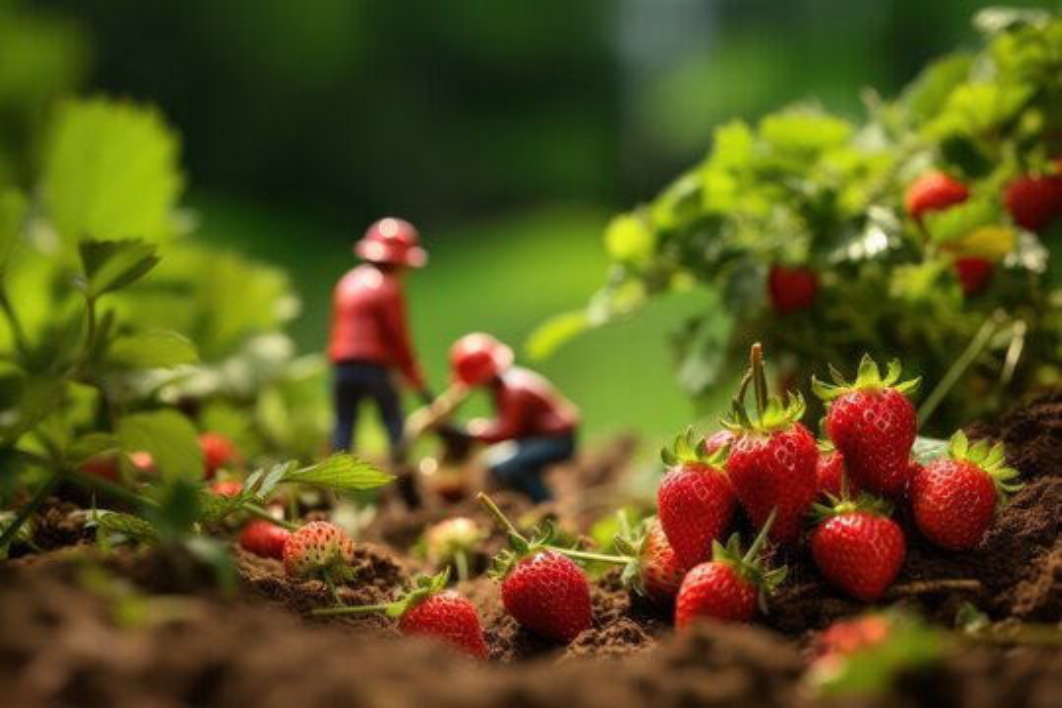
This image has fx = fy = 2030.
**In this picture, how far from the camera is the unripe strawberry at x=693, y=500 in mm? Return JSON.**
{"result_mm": 435}

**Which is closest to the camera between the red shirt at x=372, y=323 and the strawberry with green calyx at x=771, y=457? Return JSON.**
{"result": "strawberry with green calyx"}

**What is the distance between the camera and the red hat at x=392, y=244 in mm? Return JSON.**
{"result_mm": 592}

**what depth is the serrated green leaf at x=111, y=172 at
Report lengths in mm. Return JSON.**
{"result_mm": 628}

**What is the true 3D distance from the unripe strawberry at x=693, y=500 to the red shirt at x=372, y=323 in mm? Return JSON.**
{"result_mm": 175}

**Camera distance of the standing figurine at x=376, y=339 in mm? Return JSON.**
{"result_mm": 585}

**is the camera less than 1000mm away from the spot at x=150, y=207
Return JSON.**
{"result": true}

